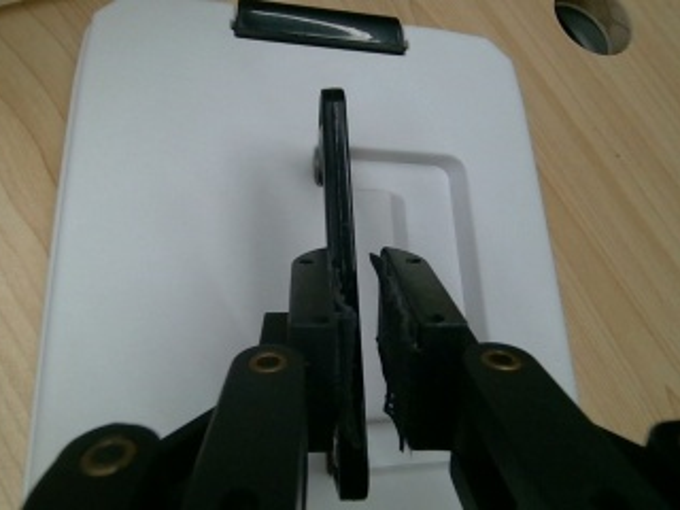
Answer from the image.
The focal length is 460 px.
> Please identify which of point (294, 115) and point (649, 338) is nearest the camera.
point (294, 115)
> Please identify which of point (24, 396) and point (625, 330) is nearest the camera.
point (24, 396)
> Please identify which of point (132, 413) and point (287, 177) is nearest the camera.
point (132, 413)
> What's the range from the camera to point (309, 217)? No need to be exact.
16 centimetres
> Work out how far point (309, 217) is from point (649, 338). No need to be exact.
16 centimetres
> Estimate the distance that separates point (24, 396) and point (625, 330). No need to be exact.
24 centimetres
